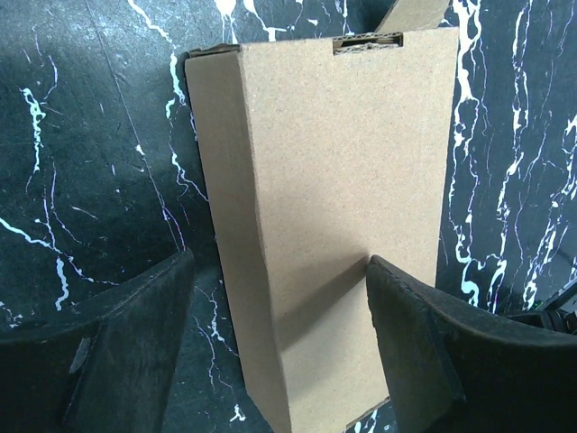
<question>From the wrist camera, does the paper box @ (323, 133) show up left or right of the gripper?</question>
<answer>That's right.</answer>
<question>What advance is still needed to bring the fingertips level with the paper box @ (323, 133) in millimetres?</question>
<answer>13 mm.</answer>
